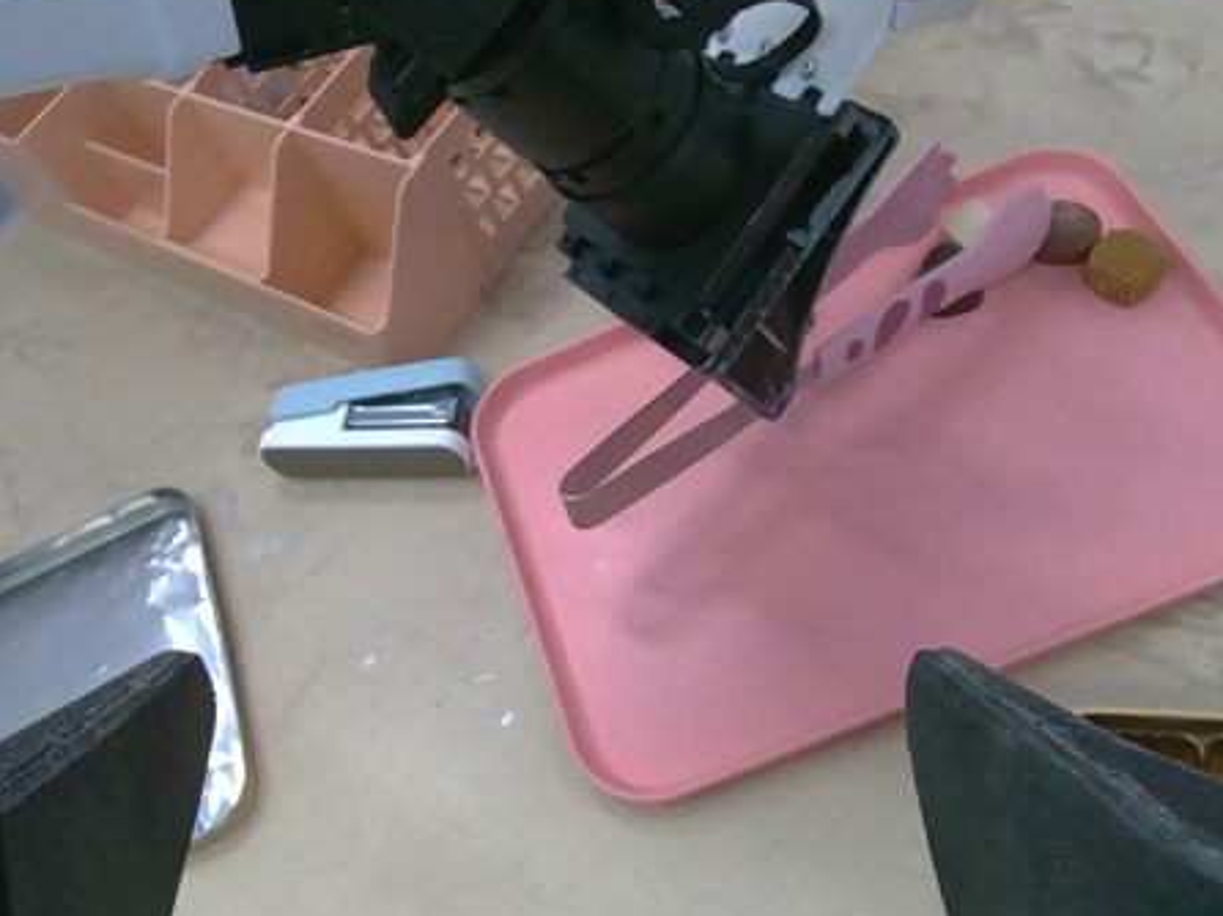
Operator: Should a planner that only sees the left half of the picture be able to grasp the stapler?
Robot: Yes
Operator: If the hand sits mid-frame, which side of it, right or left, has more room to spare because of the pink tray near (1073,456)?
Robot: Left
